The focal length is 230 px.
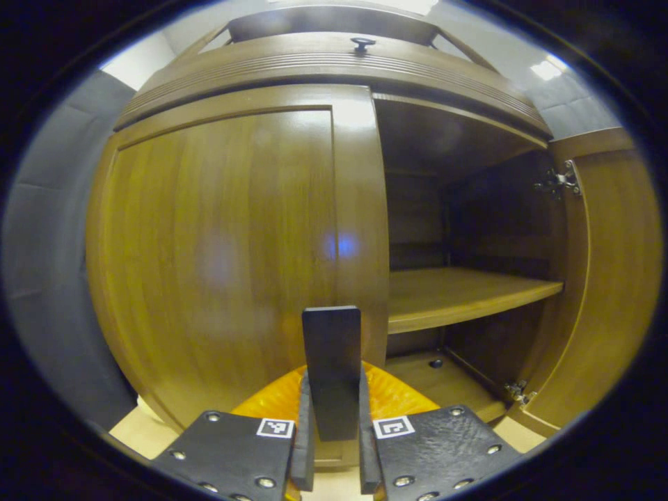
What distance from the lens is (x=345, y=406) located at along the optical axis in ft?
0.291

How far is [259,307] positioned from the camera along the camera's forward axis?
0.141 meters

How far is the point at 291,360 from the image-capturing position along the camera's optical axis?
14.1 cm

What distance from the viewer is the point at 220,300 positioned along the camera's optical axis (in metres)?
0.139

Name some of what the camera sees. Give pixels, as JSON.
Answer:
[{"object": "shelf", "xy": [463, 292]}, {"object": "brown wooden shoe cabinet", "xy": [331, 66]}]

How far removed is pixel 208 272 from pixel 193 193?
0.222ft

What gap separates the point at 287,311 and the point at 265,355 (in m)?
0.044

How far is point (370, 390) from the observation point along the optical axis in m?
0.083

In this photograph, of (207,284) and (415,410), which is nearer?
(415,410)

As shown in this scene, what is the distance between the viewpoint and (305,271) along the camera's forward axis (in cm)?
14.3

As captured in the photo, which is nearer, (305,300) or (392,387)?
(392,387)

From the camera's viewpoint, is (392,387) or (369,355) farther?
(369,355)

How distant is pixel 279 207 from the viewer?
0.142 m

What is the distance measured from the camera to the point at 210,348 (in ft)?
0.452

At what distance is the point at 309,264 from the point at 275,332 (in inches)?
2.38

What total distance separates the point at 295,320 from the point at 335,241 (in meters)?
0.066

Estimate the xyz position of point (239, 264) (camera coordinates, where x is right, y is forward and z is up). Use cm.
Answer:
(-6.4, 14.0, -1.1)

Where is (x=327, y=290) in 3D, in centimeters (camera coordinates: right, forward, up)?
(-0.4, 14.3, -3.0)
